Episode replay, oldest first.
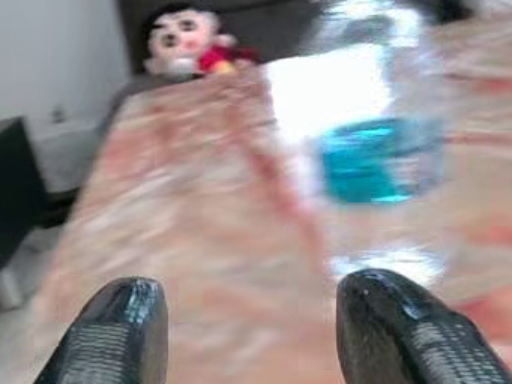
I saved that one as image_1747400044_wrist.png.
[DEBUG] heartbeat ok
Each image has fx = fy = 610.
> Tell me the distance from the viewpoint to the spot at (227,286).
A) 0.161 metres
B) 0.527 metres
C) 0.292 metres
C) 0.292 metres
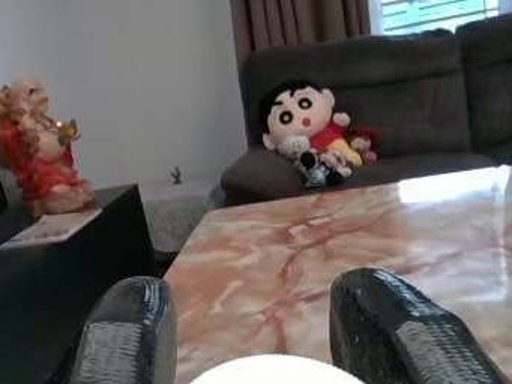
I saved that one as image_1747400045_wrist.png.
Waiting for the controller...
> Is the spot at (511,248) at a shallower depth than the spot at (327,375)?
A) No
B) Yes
A) No
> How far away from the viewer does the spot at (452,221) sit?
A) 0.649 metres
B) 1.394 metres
A) 0.649 metres
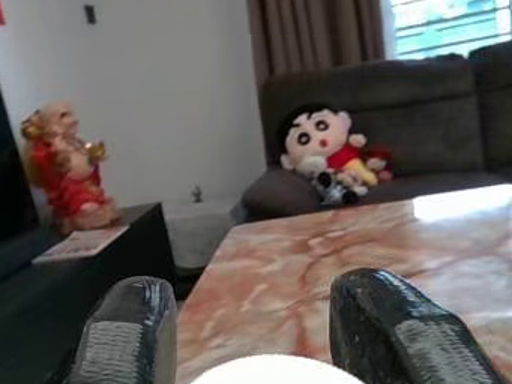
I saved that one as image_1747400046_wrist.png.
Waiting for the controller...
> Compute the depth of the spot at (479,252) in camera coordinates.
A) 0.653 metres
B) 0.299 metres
A) 0.653 metres
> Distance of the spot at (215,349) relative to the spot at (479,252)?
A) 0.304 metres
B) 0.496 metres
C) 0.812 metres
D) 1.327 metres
A) 0.304 metres
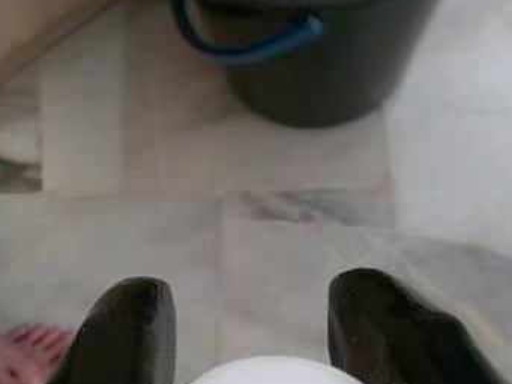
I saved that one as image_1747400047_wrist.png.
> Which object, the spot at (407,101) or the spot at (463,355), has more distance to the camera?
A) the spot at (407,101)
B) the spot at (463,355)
A) the spot at (407,101)
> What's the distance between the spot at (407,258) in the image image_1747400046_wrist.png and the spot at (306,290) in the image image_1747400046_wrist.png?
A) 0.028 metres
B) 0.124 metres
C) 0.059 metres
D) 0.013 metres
B) 0.124 metres
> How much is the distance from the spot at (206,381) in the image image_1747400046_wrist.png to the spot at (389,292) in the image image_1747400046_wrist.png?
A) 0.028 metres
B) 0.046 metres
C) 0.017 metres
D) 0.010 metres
A) 0.028 metres
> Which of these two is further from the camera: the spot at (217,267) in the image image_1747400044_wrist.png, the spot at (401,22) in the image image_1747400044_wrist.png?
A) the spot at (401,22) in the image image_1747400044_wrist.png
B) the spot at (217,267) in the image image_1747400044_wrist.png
B) the spot at (217,267) in the image image_1747400044_wrist.png
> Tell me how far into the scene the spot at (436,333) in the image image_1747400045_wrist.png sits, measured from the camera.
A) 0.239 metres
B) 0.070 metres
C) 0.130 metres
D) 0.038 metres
B) 0.070 metres
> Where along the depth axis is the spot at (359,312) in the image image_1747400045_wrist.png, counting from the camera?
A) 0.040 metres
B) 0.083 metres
B) 0.083 metres
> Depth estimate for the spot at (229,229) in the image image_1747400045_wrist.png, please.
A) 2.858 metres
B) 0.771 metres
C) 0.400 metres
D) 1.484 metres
B) 0.771 metres
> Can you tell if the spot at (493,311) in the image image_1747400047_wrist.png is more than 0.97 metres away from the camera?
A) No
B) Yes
A) No
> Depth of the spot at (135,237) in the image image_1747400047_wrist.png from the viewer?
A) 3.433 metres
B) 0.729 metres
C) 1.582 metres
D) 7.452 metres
B) 0.729 metres
